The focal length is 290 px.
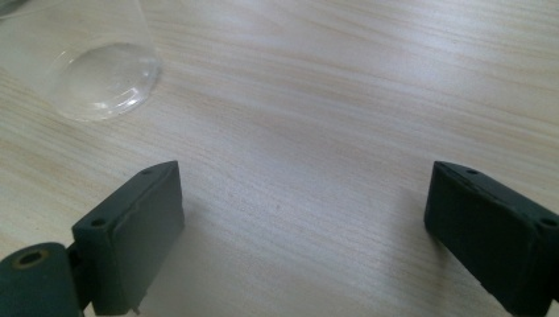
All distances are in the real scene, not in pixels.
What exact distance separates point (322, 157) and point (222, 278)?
0.187 ft

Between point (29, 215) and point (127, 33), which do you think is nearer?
point (29, 215)

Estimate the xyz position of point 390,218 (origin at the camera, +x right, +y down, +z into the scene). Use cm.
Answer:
(4.0, 2.2, 10.3)

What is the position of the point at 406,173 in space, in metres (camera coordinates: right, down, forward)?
(0.050, 0.006, 0.111)

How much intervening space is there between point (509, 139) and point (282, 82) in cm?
9.9

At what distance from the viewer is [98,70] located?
12.5 centimetres

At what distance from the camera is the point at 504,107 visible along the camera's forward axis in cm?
12.7

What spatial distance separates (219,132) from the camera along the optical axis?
0.120m

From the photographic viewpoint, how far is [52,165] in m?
0.112

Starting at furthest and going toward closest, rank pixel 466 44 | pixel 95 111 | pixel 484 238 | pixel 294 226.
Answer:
1. pixel 466 44
2. pixel 95 111
3. pixel 294 226
4. pixel 484 238

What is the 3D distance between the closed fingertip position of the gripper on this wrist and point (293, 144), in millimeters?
13

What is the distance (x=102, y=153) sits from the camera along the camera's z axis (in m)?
0.115

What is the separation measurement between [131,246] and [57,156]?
0.261 feet

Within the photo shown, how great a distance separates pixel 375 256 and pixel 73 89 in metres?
0.139

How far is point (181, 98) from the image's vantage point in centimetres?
12.8

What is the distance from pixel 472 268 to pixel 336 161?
0.056 meters

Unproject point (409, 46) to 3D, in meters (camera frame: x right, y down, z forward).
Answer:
(0.066, -0.056, 0.144)

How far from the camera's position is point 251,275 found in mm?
94

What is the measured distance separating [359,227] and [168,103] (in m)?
0.095

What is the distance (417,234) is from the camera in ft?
0.329

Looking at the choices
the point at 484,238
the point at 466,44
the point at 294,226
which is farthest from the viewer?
the point at 466,44

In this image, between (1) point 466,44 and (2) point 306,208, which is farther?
(1) point 466,44

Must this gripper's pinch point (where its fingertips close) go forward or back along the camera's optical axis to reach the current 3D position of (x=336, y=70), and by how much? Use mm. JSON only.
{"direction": "forward", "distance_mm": 24}

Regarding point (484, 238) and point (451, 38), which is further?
point (451, 38)

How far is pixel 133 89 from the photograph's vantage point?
0.419 feet

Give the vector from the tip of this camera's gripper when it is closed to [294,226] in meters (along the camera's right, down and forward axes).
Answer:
(-0.003, 0.018, -0.011)

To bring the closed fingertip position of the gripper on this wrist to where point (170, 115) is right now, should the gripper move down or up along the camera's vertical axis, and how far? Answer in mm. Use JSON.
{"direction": "up", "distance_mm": 25}
